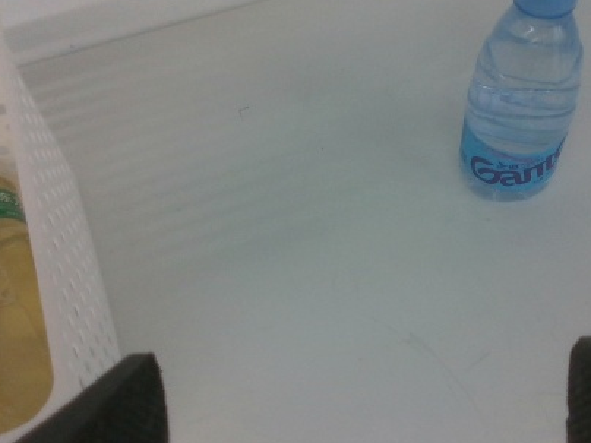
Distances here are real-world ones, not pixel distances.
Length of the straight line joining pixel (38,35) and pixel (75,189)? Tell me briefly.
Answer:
Somewhere around 0.147 meters.
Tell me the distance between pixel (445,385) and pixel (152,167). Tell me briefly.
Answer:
roughly 0.276 meters
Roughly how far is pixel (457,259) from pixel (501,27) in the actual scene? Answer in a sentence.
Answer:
I get 0.156 meters.
